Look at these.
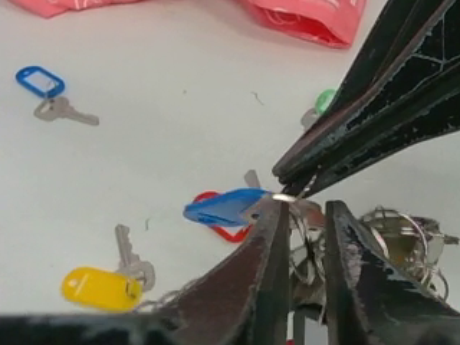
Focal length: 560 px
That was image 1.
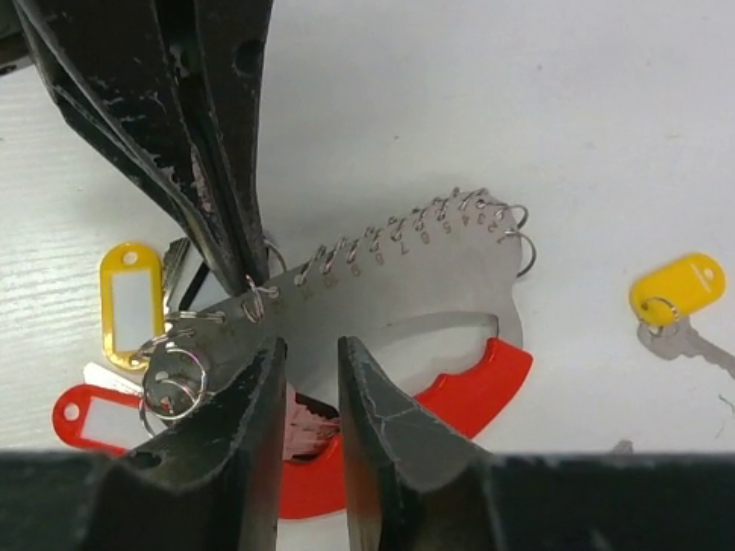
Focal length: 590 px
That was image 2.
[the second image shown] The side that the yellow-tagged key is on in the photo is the right.
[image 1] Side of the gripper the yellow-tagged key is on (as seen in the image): left
